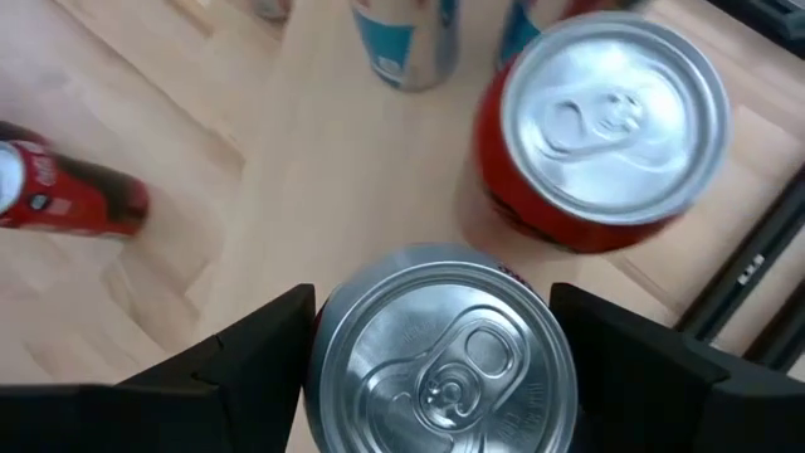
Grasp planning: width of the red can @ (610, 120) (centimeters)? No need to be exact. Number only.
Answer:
5
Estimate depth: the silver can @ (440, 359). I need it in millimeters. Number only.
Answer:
84
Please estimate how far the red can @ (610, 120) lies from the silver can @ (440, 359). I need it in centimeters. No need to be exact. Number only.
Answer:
7
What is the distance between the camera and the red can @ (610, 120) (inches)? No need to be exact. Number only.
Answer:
4
